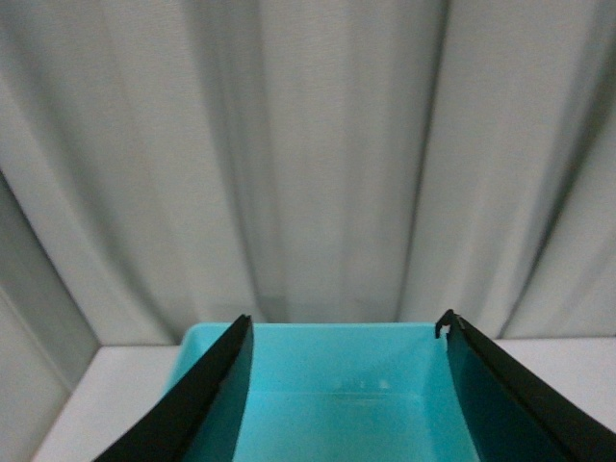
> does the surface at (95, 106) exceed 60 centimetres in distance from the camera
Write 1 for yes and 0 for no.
0
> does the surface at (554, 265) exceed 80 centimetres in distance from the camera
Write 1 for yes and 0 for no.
0
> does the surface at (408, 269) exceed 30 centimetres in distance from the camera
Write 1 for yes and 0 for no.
1
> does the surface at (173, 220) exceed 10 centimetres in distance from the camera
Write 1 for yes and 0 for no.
1
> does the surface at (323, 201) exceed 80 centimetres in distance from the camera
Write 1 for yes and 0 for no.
0
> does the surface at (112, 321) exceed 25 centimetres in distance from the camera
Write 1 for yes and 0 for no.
1
